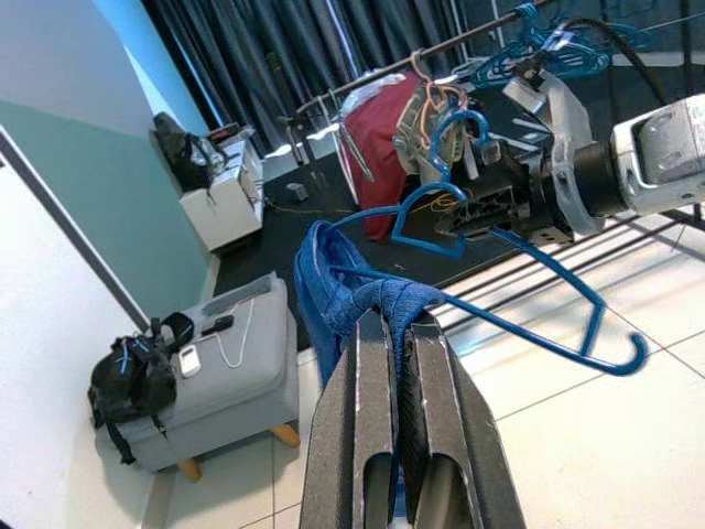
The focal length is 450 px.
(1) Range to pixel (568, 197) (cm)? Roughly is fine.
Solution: 32 centimetres.
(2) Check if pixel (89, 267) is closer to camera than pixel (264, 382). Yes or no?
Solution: No.
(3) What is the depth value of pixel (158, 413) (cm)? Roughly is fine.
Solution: 108 centimetres.
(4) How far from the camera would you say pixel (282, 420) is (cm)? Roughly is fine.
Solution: 115 centimetres.
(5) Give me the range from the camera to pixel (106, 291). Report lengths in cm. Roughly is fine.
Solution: 140 centimetres.
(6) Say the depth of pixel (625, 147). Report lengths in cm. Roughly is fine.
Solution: 30 centimetres.
